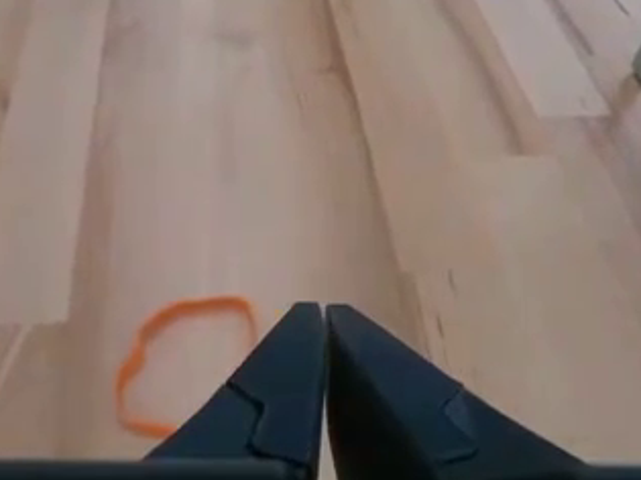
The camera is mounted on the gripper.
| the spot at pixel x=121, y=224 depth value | 0.29 m |
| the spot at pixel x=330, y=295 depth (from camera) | 0.28 m |
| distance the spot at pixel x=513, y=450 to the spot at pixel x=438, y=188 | 0.26 m |
